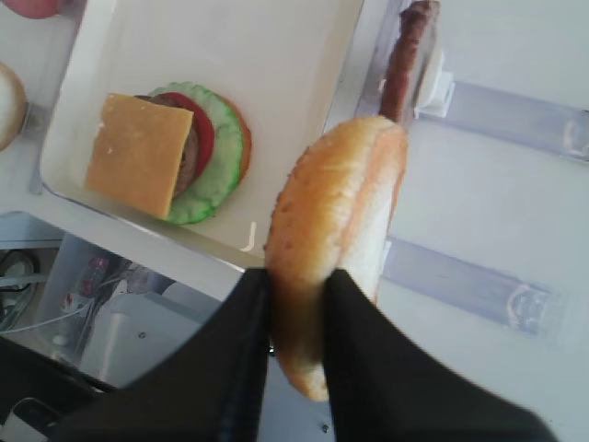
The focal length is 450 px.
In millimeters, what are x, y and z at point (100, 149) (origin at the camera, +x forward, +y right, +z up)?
(367, -159, 46)

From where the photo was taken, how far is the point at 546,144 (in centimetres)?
32.0

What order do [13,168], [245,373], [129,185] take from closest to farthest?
[245,373], [129,185], [13,168]

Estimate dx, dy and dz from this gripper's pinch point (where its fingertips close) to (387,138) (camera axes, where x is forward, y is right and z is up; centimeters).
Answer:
(1.6, 2.8, 4.6)

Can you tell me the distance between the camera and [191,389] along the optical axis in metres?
0.07

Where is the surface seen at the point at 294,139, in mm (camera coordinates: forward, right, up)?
(374, -2, 56)

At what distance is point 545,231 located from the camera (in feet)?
1.04

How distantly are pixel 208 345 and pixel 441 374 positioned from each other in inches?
1.56

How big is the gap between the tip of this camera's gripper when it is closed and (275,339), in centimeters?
1.3

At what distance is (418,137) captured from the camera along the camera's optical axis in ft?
1.14

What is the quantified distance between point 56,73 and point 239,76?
0.625 ft

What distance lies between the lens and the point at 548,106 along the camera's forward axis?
1.051 feet

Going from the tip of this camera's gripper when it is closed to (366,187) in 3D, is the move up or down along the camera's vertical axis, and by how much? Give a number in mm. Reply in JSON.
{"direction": "up", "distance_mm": 31}

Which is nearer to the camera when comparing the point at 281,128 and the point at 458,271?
the point at 458,271

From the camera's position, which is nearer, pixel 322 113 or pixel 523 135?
pixel 523 135

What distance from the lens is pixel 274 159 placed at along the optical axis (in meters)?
0.38

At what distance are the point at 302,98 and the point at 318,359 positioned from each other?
0.28 meters

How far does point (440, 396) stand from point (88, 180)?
36.6cm

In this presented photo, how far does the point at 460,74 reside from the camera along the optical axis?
1.113ft

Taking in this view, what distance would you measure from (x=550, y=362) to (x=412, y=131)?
0.622 feet

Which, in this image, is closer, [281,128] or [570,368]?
[570,368]

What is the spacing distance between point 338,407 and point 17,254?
5.586 ft

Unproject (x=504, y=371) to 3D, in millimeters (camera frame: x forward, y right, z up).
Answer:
(321, 147, -117)

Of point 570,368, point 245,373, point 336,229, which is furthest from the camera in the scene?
point 570,368

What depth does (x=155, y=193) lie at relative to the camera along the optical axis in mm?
345

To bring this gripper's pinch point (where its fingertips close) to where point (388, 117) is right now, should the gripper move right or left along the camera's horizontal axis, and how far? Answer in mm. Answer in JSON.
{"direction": "right", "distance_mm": 57}

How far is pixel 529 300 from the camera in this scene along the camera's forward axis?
0.32 m
